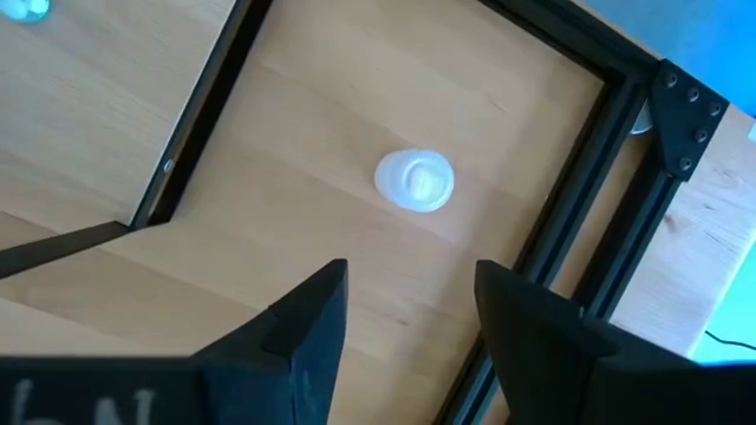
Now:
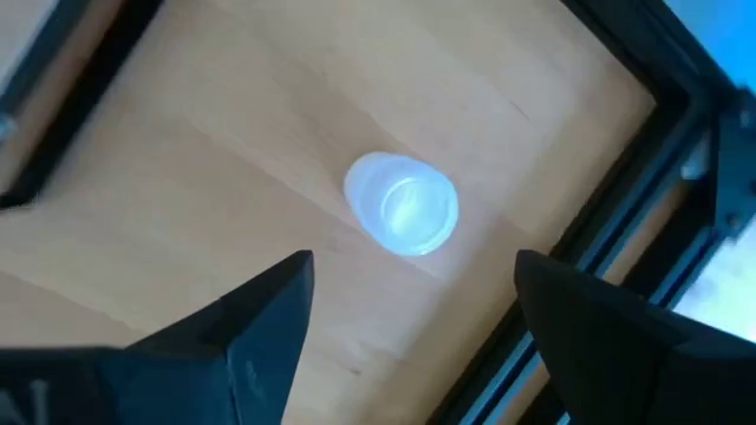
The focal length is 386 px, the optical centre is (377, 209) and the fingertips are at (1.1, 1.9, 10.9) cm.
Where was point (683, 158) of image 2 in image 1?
[631, 121]
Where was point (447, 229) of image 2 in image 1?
[449, 189]
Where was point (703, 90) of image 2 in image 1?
[634, 68]
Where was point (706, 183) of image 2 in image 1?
[656, 138]
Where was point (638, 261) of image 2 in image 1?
[616, 210]
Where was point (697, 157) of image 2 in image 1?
[642, 118]
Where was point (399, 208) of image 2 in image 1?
[415, 180]
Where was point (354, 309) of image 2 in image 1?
[396, 273]
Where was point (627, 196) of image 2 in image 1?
[591, 160]
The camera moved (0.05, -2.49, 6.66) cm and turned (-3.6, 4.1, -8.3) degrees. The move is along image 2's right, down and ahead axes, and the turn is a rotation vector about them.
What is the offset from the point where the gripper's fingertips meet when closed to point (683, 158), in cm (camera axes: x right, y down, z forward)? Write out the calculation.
In image 1: (631, 121)
Lens distortion: small
With the camera's turn undone = (631, 121) rotated by (3.6, -4.1, 8.3) degrees = (607, 134)
Disparity in x = 607 − 683 = -76 px
Pixels from centre = 607 − 377 = 230 px
Depth = (focal length × move right − pixels from centre × move ahead) ÷ disparity = (386 × 0.05 − 230 × 6.66) ÷ (-76) = (19.3 − 1531.8) ÷ (-76) = -1512.5 ÷ (-76) = 19.9 cm
Right of the camera ≈ 16.1 cm
Down from the camera ≈ -2.7 cm
From the fingertips = (right, down, depth) − fingertips = (16.1, -2.7, 19.9) − (1.1, 1.9, 10.9) = (15.0, -4.6, 9.0) cm
Would closing now pinch that exact spot? no
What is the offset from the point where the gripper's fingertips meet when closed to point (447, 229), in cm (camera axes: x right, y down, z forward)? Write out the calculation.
In image 1: (449, 189)
Lens distortion: small
With the camera's turn undone = (449, 189) rotated by (3.6, -4.1, 8.3) degrees = (425, 174)
Disparity in y = 174 − 229 = -55 px
Pixels from centre = 174 − 209 = -35 px
Depth = (focal length × move down − pixels from centre × move ahead) ÷ disparity = (386 × (-2.49) − (-35) × 6.66) ÷ (-55) = (-961.14 − (-233.1)) ÷ (-55) = -728.04 ÷ (-55) = 13.2 cm
Right of the camera = (x − centre x) × depth ÷ focal length = (447 − 377) × 13.2 ÷ 386 = 2.4 cm
Down from the camera = (y − centre y) × depth ÷ focal length = (229 − 209) × 13.2 ÷ 386 = 0.7 cm
From the fingertips = (right, down, depth) − fingertips = (2.4, 0.7, 13.2) − (1.1, 1.9, 10.9) = (1.3, -1.2, 2.3) cm
Would closing now pinch that exact spot? no
